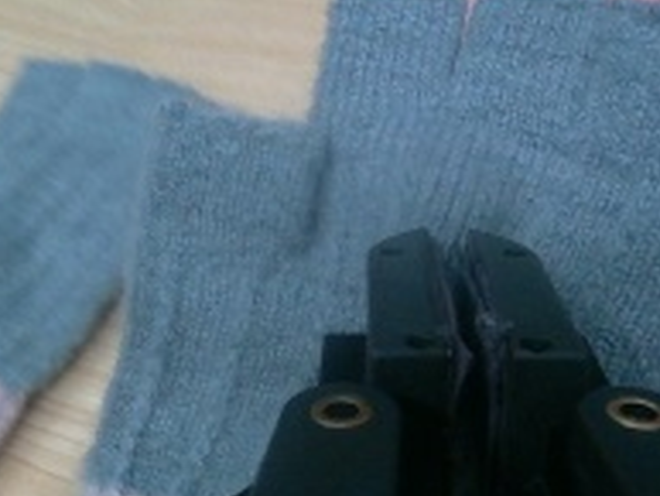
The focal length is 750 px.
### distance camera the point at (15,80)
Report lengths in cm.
approx. 25.6 centimeters

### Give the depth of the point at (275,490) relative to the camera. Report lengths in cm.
approx. 6.0 centimeters

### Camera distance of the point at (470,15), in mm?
approx. 125 millimeters

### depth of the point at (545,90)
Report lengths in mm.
approx. 115 millimeters

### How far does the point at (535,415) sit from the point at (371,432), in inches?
approx. 0.7 inches

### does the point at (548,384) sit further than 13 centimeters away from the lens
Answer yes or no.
no

